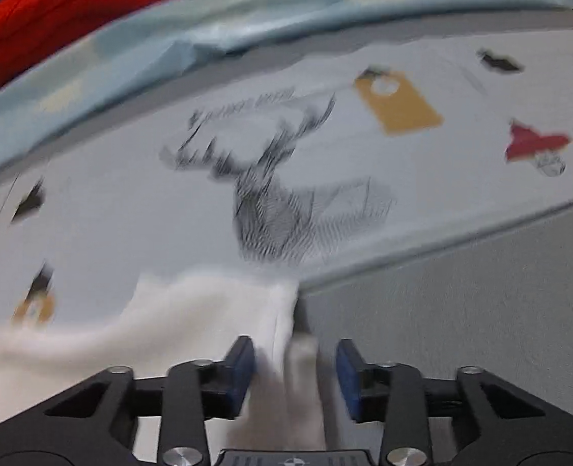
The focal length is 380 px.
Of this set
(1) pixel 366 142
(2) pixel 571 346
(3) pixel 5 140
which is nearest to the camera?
(2) pixel 571 346

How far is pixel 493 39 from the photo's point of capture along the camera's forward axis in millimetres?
411

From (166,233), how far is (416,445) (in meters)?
0.269

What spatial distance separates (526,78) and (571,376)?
1.093 ft

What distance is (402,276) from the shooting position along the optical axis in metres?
0.225

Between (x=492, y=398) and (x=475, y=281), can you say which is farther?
(x=475, y=281)

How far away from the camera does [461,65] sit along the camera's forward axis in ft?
1.226

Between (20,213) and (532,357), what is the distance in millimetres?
519

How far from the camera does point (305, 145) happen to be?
32.8 cm

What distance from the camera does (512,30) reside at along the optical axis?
0.426 meters

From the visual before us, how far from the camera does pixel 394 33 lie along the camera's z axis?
45.4cm

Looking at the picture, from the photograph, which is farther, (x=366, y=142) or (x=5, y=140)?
(x=5, y=140)

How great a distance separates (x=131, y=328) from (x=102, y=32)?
618 mm

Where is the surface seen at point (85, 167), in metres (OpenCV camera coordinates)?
(-0.238, -0.080, 0.404)

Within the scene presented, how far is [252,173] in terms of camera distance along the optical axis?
0.318 metres

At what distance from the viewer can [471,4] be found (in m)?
0.487

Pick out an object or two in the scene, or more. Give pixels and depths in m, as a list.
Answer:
- printed cloth [300, 161]: 0.315 m
- light blue cloth [198, 28]: 0.543 m
- red garment [60, 12]: 0.523 m

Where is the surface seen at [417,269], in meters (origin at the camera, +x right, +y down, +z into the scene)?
(0.081, 0.022, 0.226)
